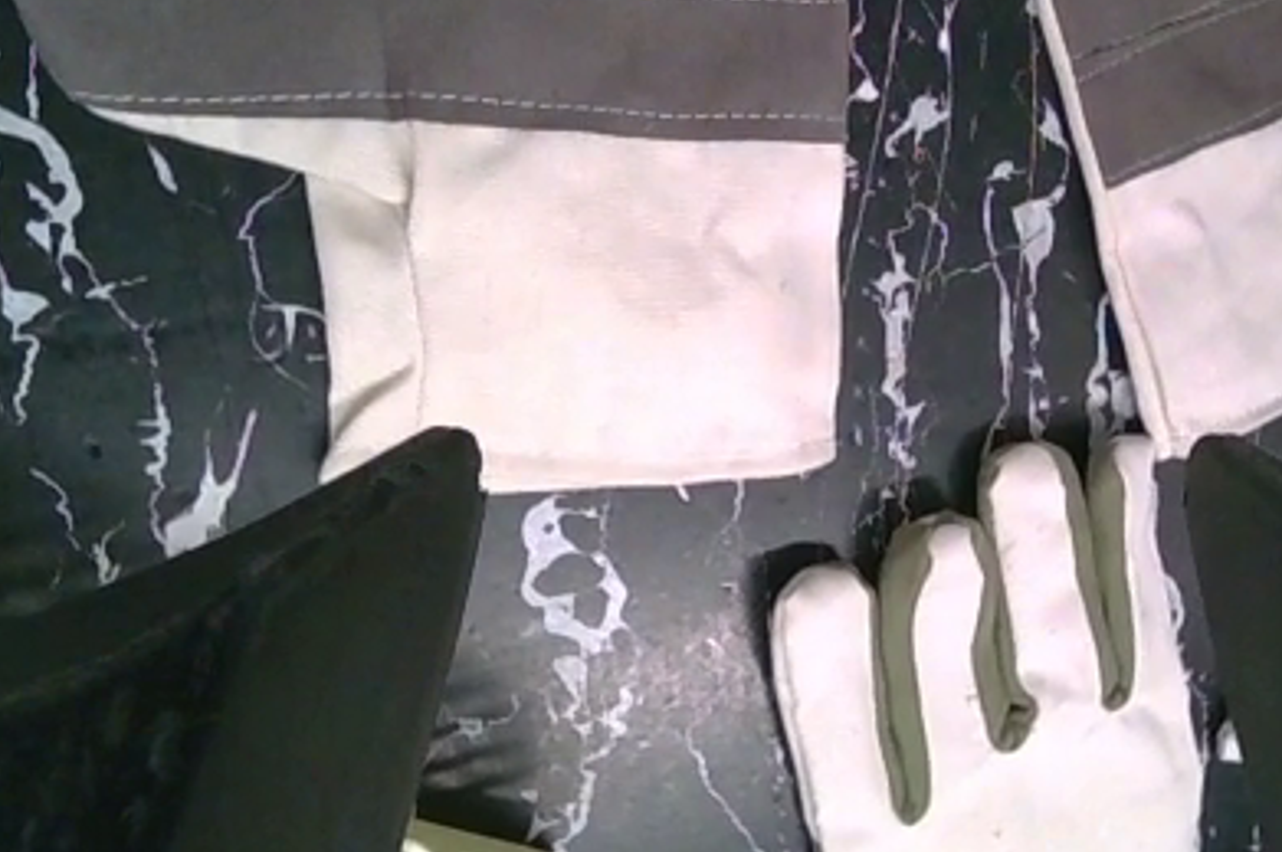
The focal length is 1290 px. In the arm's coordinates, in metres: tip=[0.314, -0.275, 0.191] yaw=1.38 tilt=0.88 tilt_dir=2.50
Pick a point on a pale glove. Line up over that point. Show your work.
Pale glove: pixel (1250, 34)
Where the gripper would land: (506, 315)
Gap right in the picture: about 0.225 m
Gap up in the picture: about 0.075 m
Picture right, in the arm's axes = (cos(yaw), sin(yaw)) = (cos(1.38), sin(1.38)) = (0.190, 0.982)
Picture up, in the arm's axes = (-sin(yaw), cos(yaw)) = (-0.982, 0.190)
Move = gap right * picture right + gap up * picture up = 0.225 * (0.190, 0.982) + 0.075 * (-0.982, 0.190) = (-0.031, 0.235) m
New position = tip + move = (0.314, -0.275) + (-0.031, 0.235) = (0.283, -0.040) m
Distance to move = sqrt((-0.031)^2 + 0.235^2) = 0.237 m
Lined up to begin with (within 0.02 m)? 0.237 >= 0.02, so no
